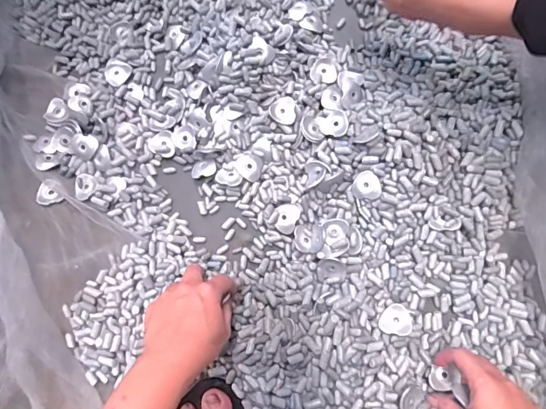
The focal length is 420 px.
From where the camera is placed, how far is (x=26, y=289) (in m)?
0.49

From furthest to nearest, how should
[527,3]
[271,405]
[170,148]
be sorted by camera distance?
1. [170,148]
2. [271,405]
3. [527,3]

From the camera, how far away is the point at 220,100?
0.56 meters

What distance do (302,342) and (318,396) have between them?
0.06 meters

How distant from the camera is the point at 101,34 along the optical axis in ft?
2.00

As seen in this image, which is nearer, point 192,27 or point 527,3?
point 527,3

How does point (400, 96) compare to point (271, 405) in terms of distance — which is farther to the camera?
point (400, 96)

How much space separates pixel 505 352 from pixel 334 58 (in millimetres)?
422

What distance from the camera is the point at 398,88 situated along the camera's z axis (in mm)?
534

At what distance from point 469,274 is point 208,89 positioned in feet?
1.32

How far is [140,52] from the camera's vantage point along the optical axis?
60.7 centimetres

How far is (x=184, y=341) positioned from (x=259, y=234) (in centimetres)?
19.2

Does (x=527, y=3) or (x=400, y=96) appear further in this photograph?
(x=400, y=96)

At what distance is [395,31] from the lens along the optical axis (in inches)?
23.06

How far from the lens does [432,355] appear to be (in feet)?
1.55

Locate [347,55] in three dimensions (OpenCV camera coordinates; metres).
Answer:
(0.103, -0.208, 0.588)

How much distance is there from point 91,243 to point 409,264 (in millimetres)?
399

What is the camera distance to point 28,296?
489 mm

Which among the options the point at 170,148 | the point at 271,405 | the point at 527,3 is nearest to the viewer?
the point at 527,3

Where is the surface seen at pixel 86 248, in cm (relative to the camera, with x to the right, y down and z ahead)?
(-23.7, 5.7, 53.6)

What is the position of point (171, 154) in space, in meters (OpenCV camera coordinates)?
(-0.136, -0.067, 0.567)

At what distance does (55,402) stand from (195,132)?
0.36 meters

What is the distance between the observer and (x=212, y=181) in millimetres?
555
